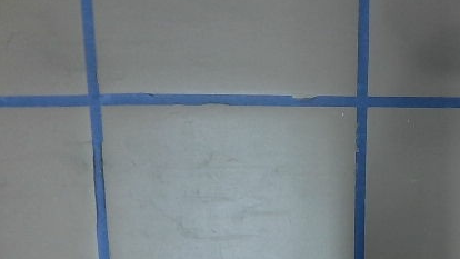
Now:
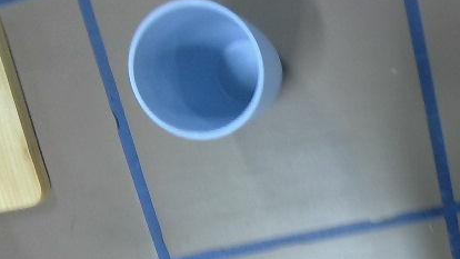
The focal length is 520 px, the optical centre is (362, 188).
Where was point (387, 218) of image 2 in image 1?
[307, 97]
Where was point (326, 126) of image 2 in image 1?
[271, 2]
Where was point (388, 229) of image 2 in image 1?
[305, 107]
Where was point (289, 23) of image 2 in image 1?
out of view
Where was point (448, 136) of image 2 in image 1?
[374, 36]
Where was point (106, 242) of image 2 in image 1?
[38, 65]
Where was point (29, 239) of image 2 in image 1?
out of view
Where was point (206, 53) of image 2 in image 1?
out of view
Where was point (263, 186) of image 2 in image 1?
[203, 43]
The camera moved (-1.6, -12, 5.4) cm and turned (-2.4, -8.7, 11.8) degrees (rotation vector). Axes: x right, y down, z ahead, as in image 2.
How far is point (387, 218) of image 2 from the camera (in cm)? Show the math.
Same point in image 1: (307, 97)
Lens distortion: small
Without the rotation = (307, 97) rotated by (2.4, 8.7, -11.8) degrees = (366, 80)
Disparity in y = 80 - 218 = -138 px
Pixels from centre = 80 - 188 = -108 px
Depth = (focal length · move down - pixels from centre · move ahead) / disparity = (520 · (-12) - (-108) · 5.4) / (-138) = (-6240 - (-583.2)) / (-138) = -5656.8 / (-138) = 41.0 cm
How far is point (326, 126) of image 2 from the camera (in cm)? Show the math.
Same point in image 1: (271, 2)
Lens distortion: small
Without the rotation = (271, 2) rotated by (2.4, 8.7, -11.8) degrees = (312, -4)
Disparity in y = -4 - 126 = -130 px
Pixels from centre = -4 - 188 = -192 px
Depth = (focal length · move down - pixels from centre · move ahead) / disparity = (520 · (-12) - (-192) · 5.4) / (-130) = (-6240 - (-1036.8)) / (-130) = -5203.2 / (-130) = 40.0 cm
